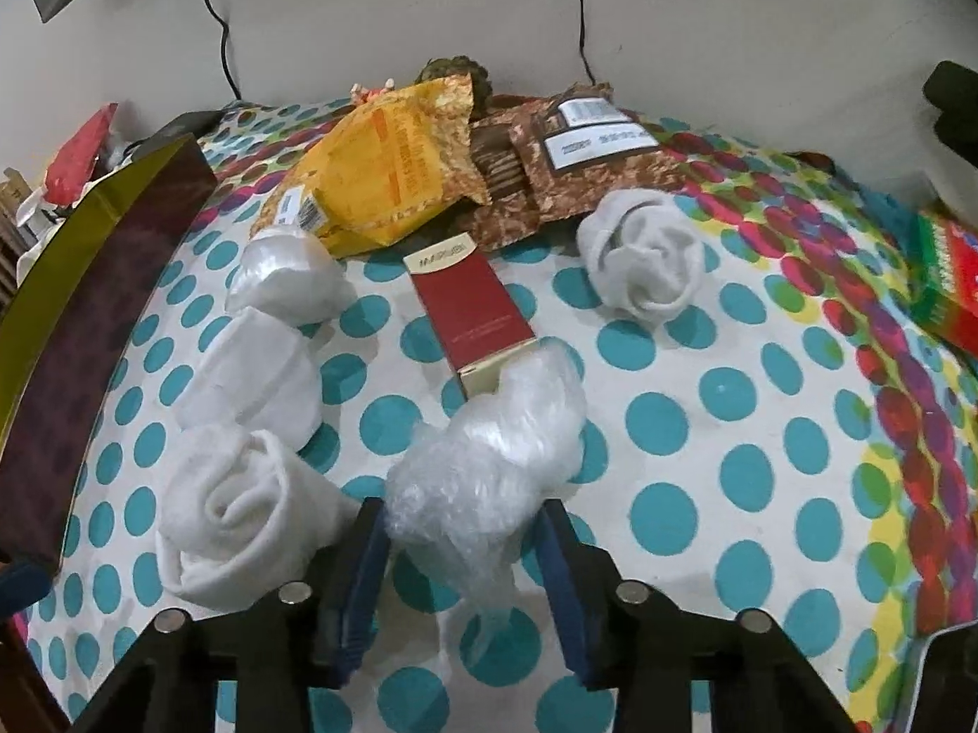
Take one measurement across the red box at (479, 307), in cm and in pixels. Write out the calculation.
Real span: about 2.9 cm
Opposite edges: (434, 331), (508, 293)
Span in the image = sqrt((508 - 434)^2 + (331 - 293)^2) = 83 px
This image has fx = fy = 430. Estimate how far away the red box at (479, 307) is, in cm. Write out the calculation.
Depth = focal length * real span / span in the image = 430 * 2.9 / 83 = 15.0 cm
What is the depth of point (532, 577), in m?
0.125
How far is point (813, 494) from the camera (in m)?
0.118
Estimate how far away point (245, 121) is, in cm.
36.3
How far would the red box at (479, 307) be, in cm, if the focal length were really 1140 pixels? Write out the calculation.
Depth = focal length * real span / span in the image = 1140 * 2.9 / 83 = 39.8 cm
